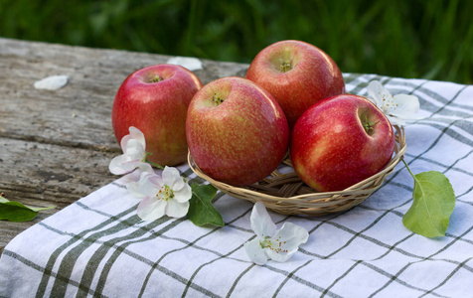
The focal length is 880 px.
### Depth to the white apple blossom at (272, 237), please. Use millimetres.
About 602 millimetres.

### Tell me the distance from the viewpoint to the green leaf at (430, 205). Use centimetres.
About 62.7 centimetres.

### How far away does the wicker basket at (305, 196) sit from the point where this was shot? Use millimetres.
About 608 millimetres.

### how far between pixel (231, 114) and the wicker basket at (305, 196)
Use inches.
About 3.1 inches.

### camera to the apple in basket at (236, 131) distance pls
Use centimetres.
About 63.0 centimetres.

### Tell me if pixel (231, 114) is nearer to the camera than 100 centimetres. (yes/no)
Yes.

